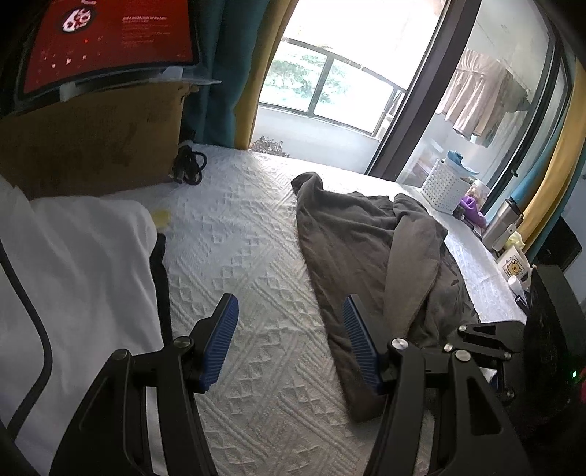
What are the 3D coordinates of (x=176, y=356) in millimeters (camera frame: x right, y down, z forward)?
(-42, 41, 66)

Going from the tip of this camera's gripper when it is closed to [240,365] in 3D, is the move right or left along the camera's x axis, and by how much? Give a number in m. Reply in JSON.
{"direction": "left", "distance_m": 0.038}

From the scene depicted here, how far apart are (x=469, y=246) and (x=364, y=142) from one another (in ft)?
6.016

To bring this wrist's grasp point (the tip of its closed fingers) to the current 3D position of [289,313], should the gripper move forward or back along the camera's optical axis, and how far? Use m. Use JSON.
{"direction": "forward", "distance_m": 0.062}

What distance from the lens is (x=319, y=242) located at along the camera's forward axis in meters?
0.264

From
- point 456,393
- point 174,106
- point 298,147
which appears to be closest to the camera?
point 456,393

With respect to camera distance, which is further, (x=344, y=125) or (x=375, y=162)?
(x=344, y=125)

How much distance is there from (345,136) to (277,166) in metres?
1.773

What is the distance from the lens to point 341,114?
1.804 metres

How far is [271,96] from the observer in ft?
5.041

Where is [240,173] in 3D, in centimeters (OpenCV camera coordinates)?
(-7.6, -10.4, 32.4)

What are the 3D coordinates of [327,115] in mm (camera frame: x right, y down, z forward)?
(327, -1143, 1786)

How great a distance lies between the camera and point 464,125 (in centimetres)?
100.5

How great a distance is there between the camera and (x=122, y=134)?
0.547ft

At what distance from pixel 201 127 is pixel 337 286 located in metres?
0.319

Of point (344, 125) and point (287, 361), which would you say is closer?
point (287, 361)

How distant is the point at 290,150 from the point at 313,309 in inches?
71.01

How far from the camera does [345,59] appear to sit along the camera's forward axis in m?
1.375

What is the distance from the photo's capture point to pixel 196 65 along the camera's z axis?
20.5 cm

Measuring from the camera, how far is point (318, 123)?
1.717m

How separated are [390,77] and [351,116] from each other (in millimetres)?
595

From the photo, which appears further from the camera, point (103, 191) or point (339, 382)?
point (103, 191)

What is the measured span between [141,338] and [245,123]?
13.44 inches

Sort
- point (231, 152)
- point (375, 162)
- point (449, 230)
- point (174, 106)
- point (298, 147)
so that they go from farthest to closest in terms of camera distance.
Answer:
point (298, 147) → point (375, 162) → point (449, 230) → point (231, 152) → point (174, 106)

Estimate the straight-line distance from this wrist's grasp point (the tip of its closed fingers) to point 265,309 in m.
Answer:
0.065

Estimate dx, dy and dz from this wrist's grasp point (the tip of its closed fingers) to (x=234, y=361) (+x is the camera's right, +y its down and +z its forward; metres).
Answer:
(-0.041, 0.054, 0.017)

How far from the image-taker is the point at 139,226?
0.149 meters
